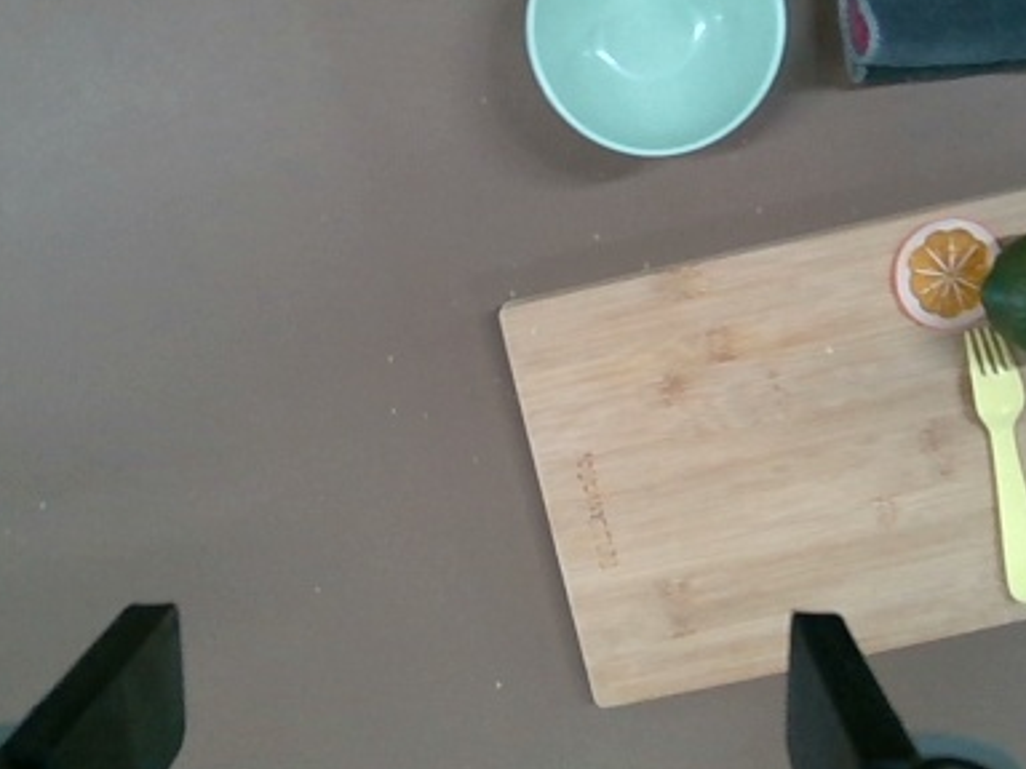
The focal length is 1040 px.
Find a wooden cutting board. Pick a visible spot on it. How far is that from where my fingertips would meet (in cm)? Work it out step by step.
Where the fingertips would meet: at (494, 637), depth: about 16.4 cm
Wooden cutting board: at (760, 444), depth: about 55.5 cm
Ahead = object depth - fingertip depth = 55.5 - 16.4 = 39.1 cm
Right of the fingertips: about 11.7 cm
Down from the fingertips: about 3.9 cm
Straight-line distance = sqrt(ahead^2 + right^2 + down^2) = sqrt(39.1^2 + 11.7^2 + 3.9^2) = 41.0 cm
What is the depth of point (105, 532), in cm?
58.0
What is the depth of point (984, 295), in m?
0.510
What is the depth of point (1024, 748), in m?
0.594
